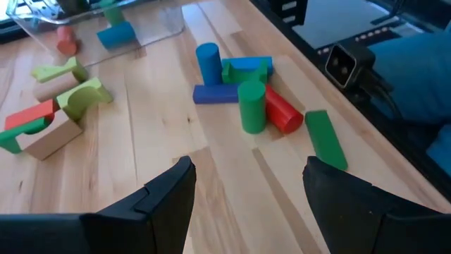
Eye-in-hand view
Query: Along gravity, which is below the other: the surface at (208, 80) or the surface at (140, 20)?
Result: surface at (208, 80)
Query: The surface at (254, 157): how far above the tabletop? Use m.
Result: 0.000
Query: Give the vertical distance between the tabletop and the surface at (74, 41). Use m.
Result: 0.051
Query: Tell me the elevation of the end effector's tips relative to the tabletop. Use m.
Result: 0.126
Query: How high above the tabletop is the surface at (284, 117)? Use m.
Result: 0.025
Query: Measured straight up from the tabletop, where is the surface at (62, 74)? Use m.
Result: 0.029
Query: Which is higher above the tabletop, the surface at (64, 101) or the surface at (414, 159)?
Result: surface at (64, 101)
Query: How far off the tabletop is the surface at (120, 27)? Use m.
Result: 0.046
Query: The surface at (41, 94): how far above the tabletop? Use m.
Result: 0.025
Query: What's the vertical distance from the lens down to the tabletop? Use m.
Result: 0.226
